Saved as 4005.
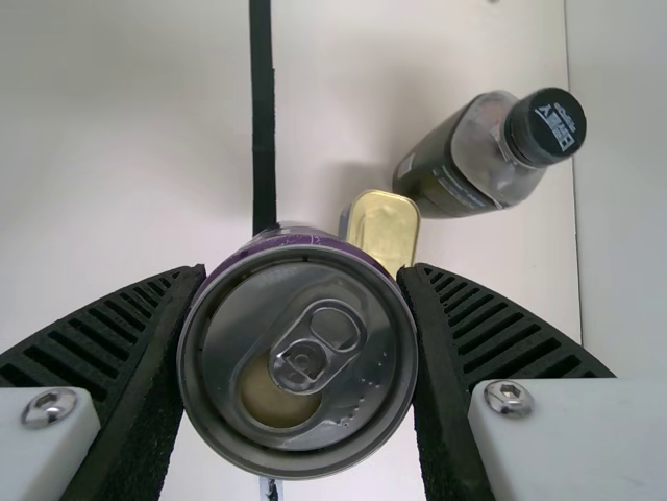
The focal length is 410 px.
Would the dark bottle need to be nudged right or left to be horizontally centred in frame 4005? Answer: Left.
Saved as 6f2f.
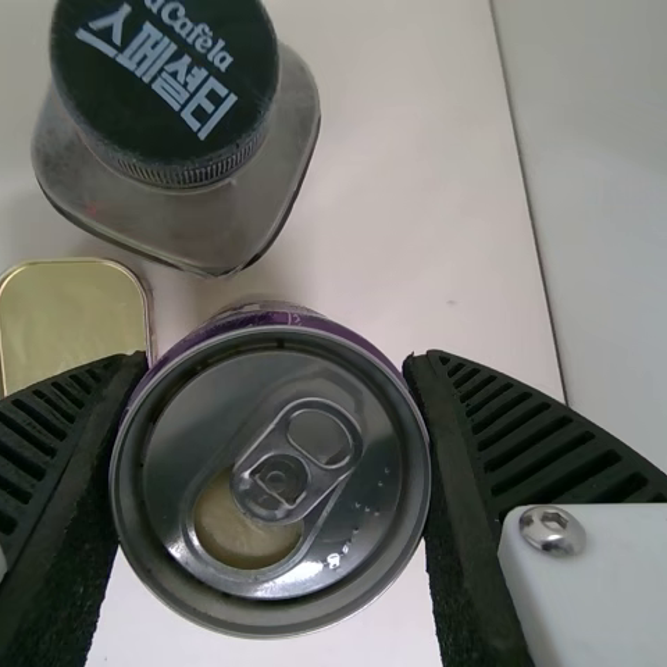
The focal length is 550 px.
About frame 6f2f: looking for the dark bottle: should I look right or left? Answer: Left.
